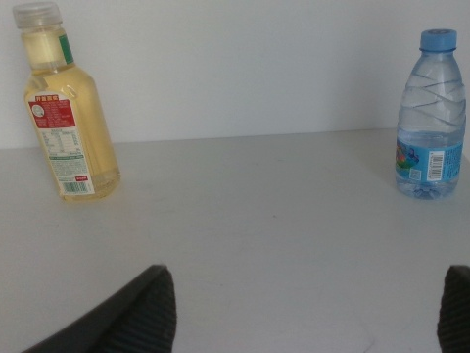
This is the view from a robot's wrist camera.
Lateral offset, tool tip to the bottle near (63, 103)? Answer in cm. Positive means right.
-23
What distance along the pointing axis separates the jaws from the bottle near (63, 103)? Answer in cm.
34
